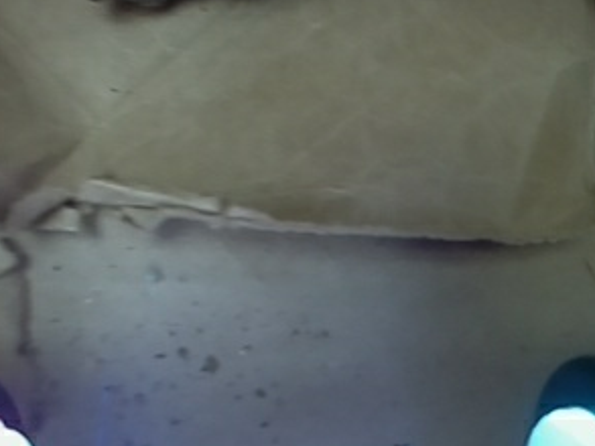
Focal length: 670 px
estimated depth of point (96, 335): 0.096 m
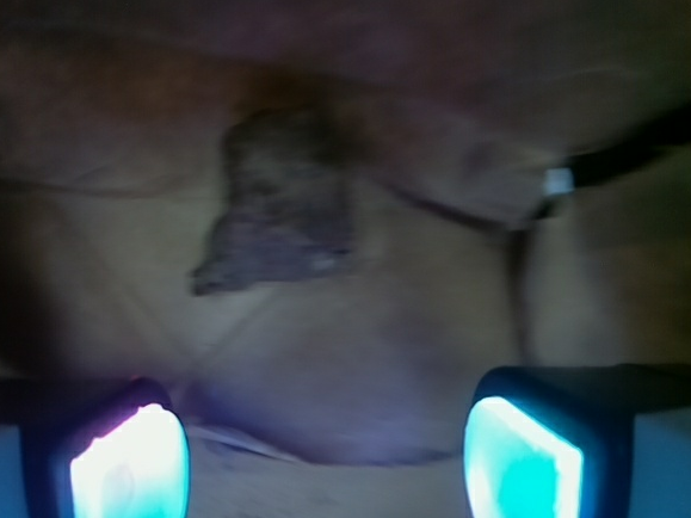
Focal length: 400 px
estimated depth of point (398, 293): 0.096 m
